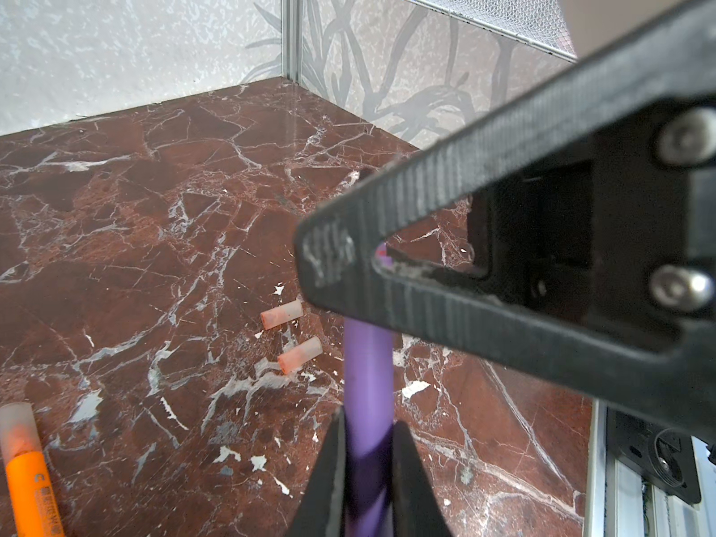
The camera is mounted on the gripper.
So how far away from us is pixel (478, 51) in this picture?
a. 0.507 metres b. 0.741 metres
a. 0.507 metres
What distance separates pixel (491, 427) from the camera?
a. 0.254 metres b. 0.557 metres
a. 0.254 metres
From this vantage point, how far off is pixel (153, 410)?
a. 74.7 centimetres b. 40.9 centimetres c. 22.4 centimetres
c. 22.4 centimetres
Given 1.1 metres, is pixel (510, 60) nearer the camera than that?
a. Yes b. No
a. Yes
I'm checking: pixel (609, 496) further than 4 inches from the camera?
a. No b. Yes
b. Yes
